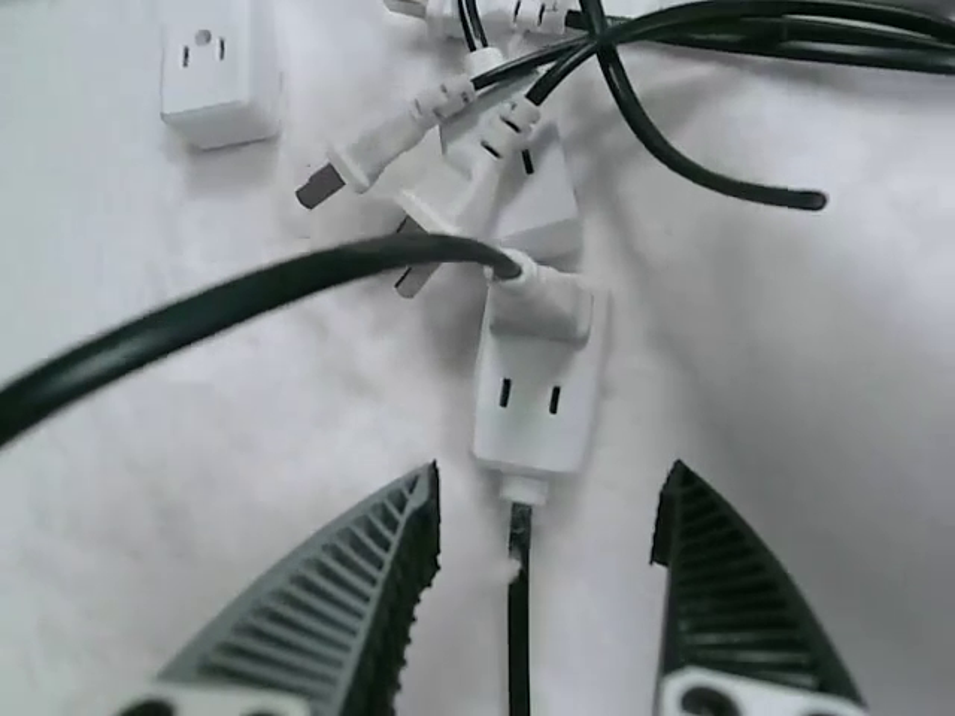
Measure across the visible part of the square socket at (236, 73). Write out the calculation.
Real size ≈ 3.2 cm
Opposite edges: (159, 75), (279, 73)
Apparent size = √((279 − 159)² + (75 − 73)²) = 120 px
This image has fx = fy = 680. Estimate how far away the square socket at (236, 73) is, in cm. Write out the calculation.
Depth = focal length × real size / apparent size = 680 × 3.2 / 120 = 18.1 cm
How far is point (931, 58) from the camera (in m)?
0.15
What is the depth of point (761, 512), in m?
0.15
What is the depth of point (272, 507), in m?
0.18
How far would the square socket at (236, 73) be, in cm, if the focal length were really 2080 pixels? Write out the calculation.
Depth = focal length × real size / apparent size = 2080 × 3.2 / 120 = 55.5 cm
